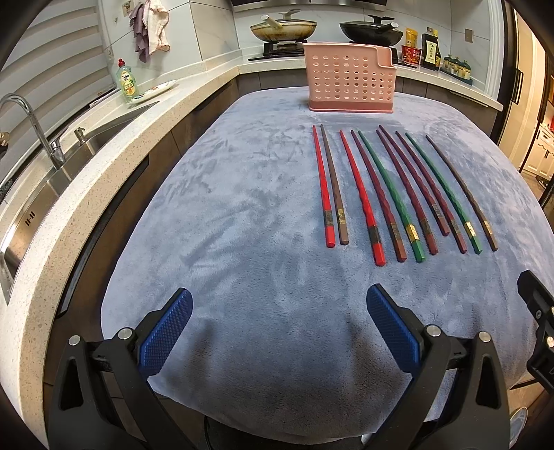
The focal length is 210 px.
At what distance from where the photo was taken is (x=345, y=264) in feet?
0.561

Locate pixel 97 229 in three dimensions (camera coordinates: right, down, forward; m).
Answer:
(-0.244, 0.007, 0.212)

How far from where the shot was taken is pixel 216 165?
0.960ft

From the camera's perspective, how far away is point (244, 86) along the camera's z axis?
28.78 inches

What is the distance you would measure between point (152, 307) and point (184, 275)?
0.149ft

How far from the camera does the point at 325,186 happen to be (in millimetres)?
231

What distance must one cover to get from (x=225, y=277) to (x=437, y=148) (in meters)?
0.361

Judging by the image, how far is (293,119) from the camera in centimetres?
36.6

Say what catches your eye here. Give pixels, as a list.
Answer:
- sink (52, 172)

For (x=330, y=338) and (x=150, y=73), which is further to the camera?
(x=150, y=73)

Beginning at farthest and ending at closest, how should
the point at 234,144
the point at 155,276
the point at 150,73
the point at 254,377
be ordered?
1. the point at 150,73
2. the point at 234,144
3. the point at 155,276
4. the point at 254,377

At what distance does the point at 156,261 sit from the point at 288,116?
34.0 centimetres

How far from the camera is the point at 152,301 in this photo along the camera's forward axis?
0.168 metres

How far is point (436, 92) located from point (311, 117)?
29.88 inches

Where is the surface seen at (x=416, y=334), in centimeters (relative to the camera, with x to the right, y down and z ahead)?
(5.6, 4.4, 6.3)

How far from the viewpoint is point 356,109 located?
36.7cm

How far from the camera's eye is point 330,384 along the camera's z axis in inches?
4.39

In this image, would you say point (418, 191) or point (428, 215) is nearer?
point (428, 215)
